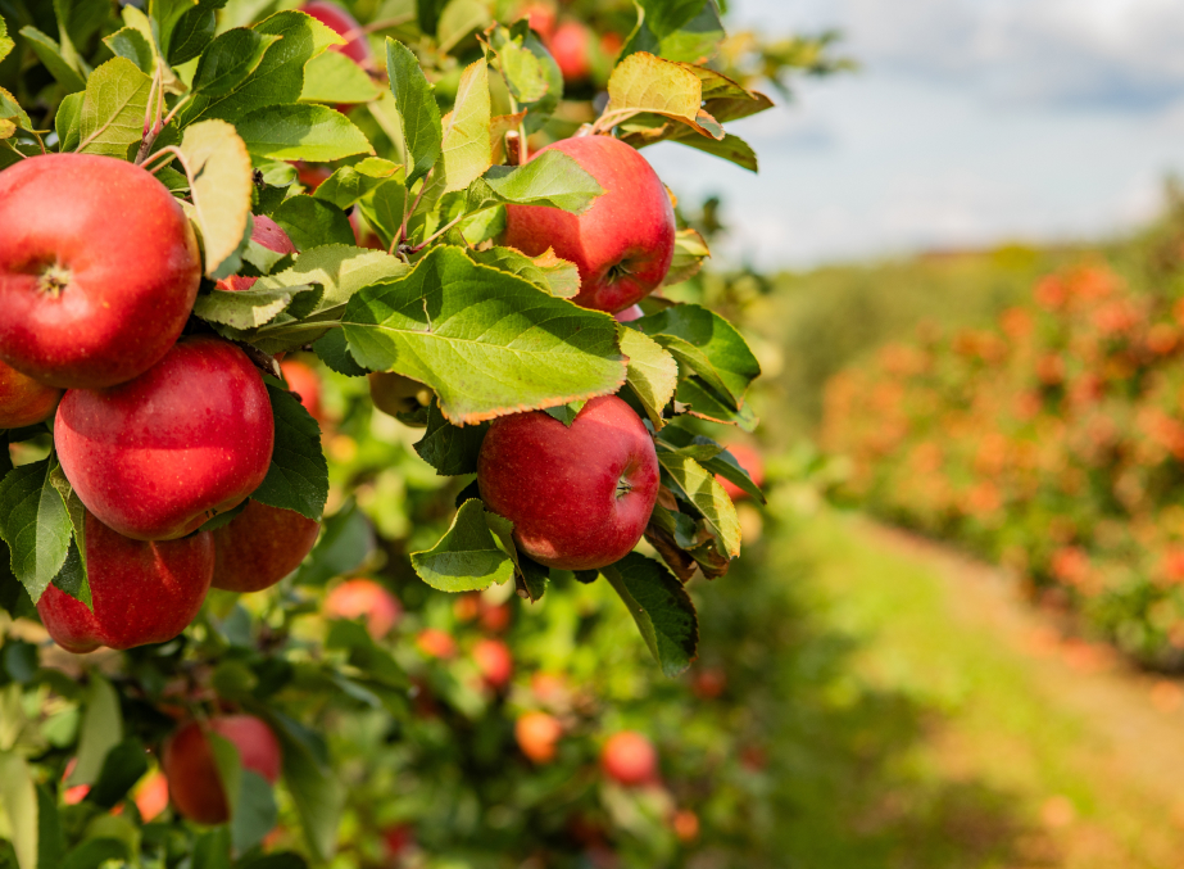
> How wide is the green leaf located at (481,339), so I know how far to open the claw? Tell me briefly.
Approximately 5.7 cm.
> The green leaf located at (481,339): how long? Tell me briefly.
Best guess, 10.2 cm.
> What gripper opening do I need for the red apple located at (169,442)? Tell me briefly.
Roughly 7.6 cm.
